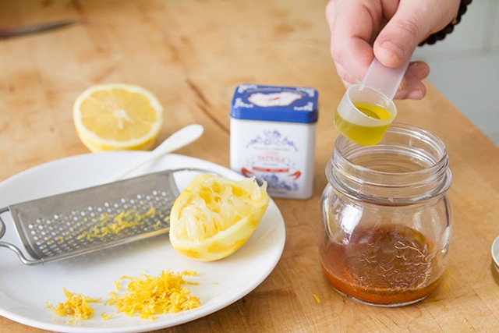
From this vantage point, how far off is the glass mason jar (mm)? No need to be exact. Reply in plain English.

The distance from the camera to the glass mason jar comes out to 591 millimetres.

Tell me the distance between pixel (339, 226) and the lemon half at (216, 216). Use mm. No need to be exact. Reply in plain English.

The segment joining pixel (339, 226) and the lemon half at (216, 216) has a length of 76 millimetres.

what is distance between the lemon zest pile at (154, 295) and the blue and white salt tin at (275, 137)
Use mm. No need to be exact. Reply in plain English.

The segment joining the lemon zest pile at (154, 295) and the blue and white salt tin at (275, 137) has a length of 155 millimetres.

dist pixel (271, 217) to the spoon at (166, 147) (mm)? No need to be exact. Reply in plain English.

Measured point to point, pixel (271, 217) and the spoon at (166, 147) are 115 millimetres apart.

